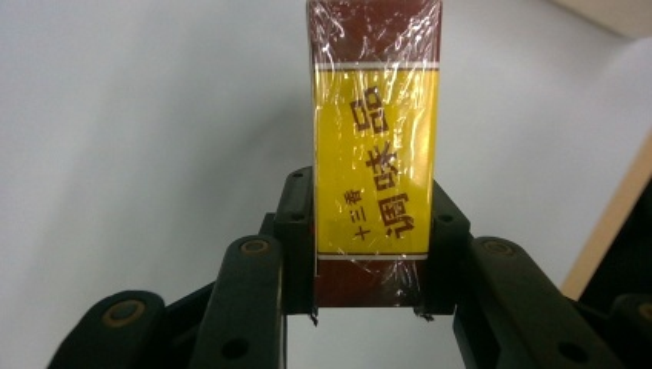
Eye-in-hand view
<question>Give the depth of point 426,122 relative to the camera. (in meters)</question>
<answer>Roughly 0.073 m</answer>
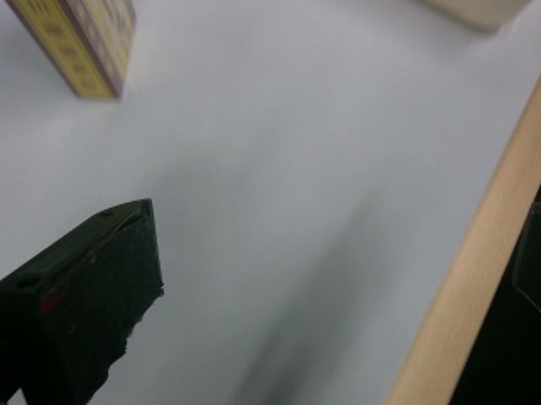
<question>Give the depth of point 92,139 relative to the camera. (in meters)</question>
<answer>Roughly 0.198 m</answer>
